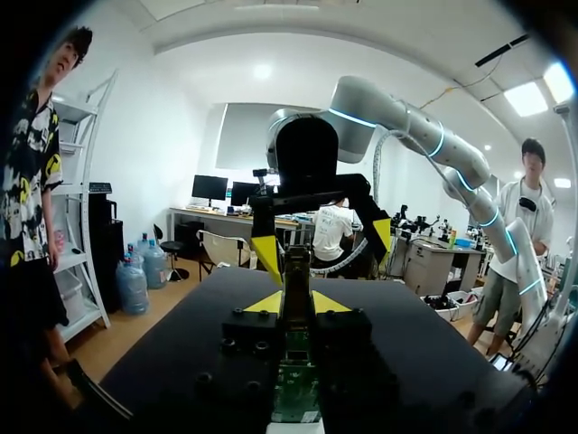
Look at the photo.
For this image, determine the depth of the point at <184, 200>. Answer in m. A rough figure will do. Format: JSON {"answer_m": 2.6}
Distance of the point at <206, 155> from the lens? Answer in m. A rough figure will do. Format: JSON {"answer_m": 2.8}
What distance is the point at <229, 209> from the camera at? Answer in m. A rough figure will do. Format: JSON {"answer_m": 2.4}
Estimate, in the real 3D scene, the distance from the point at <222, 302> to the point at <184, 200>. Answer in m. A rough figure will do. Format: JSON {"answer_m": 2.7}
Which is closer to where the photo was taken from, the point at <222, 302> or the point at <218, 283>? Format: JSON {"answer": "point at <222, 302>"}
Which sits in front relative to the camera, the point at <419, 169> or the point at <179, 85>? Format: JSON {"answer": "point at <179, 85>"}
